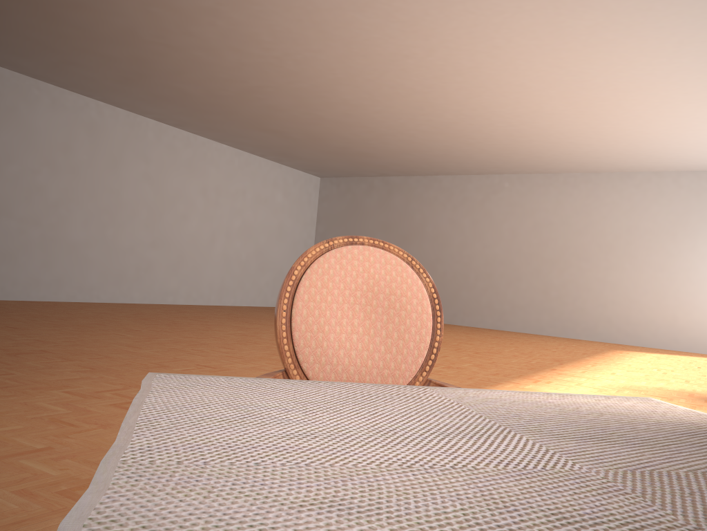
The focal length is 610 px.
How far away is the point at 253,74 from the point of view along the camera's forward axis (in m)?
9.72

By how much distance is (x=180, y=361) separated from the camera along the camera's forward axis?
544 cm

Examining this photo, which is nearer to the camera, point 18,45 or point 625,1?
point 625,1

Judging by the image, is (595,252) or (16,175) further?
(595,252)

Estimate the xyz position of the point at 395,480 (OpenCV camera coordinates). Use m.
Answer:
(0.03, 0.15, 0.44)

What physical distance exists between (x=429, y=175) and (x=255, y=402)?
1655cm

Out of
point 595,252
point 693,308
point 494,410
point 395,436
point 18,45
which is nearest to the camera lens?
point 395,436

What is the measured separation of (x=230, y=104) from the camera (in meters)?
11.6

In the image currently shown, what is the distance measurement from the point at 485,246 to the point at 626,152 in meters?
4.43

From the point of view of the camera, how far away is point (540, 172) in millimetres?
15173

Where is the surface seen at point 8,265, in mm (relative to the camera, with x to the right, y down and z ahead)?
(-6104, -138, 10836)

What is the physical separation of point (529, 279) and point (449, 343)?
614 centimetres

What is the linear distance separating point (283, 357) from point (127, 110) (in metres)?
12.7

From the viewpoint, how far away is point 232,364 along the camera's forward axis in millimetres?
5589

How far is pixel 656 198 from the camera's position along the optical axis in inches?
548

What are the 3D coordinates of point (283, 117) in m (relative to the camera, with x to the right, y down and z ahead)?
(-1.39, -3.08, 12.19)

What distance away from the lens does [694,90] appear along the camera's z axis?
8.73 m

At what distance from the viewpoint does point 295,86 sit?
1016cm

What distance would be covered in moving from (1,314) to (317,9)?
5781 millimetres

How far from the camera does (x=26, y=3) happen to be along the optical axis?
7.75 m

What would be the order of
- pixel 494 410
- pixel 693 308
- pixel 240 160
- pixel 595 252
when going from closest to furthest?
pixel 494 410 < pixel 693 308 < pixel 595 252 < pixel 240 160

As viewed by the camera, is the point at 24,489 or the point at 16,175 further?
the point at 16,175

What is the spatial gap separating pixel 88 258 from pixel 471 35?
8.59 metres
